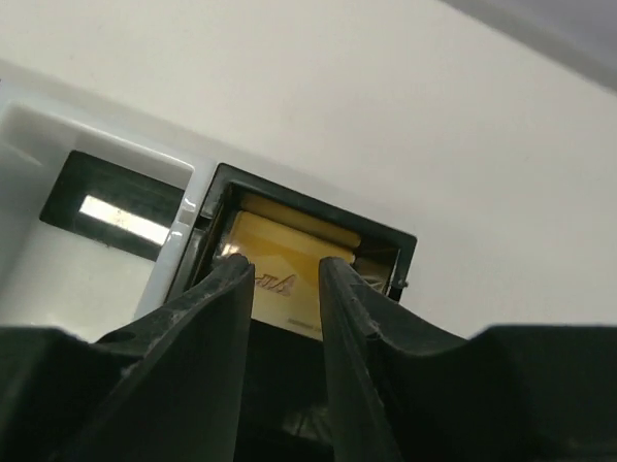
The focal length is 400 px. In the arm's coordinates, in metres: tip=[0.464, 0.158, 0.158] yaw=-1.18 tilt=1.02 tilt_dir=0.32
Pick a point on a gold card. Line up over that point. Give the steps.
Gold card: at (293, 237)
Spot straight below the gripper: (268, 270)
Gap right in the image ≈ 0.017 m
Gap up in the image ≈ 0.022 m
Image right, in the arm's axes = (cos(yaw), sin(yaw)) = (cos(-1.18), sin(-1.18)) = (0.381, -0.925)
Image up, in the arm's axes = (-sin(yaw), cos(yaw)) = (0.925, 0.381)
Move = gap right × image right + gap up × image up = 0.017 × (0.381, -0.925) + 0.022 × (0.925, 0.381) = (0.027, -0.007) m
Goal = tip + move = (0.464, 0.158) + (0.027, -0.007) = (0.491, 0.151) m
Length of the move = √(0.027² + (-0.007)²) = 0.028 m
Lined up already (within 0.02 m)? 0.028 ≥ 0.02, so no
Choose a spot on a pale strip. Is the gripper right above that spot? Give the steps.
Pale strip: at (121, 211)
Spot straight below the gripper: (268, 270)
Gap right in the image ≈ -0.102 m
Gap up in the image ≈ 0.039 m
Image right, in the arm's axes = (cos(yaw), sin(yaw)) = (cos(-1.18), sin(-1.18)) = (0.381, -0.925)
Image up, in the arm's axes = (-sin(yaw), cos(yaw)) = (0.925, 0.381)
Move = gap right × image right + gap up × image up = -0.102 × (0.381, -0.925) + 0.039 × (0.925, 0.381) = (-0.003, 0.109) m
Goal = tip + move = (0.464, 0.158) + (-0.003, 0.109) = (0.461, 0.267) m
Length of the move = √((-0.003)² + 0.109²) = 0.109 m
Lined up (within 0.02 m)? 0.109 ≥ 0.02, so no
